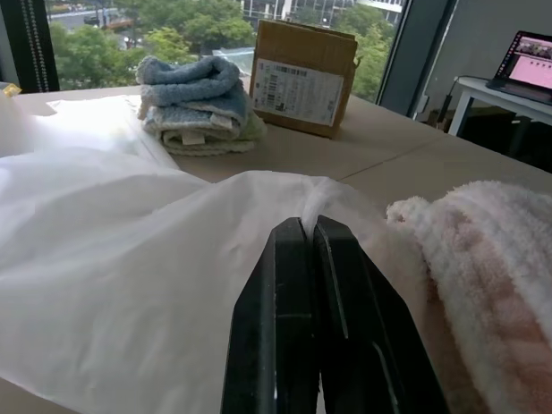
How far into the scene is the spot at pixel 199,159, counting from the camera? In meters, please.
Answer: Around 0.392 m.
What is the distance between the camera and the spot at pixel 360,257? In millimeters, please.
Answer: Around 73 mm.
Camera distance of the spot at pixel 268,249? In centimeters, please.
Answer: Around 7.9 cm.
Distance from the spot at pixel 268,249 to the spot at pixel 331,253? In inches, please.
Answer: Around 0.6 in.
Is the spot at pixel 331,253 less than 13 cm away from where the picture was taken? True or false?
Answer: True.
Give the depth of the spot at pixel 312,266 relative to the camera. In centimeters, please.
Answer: Around 7.5 cm.
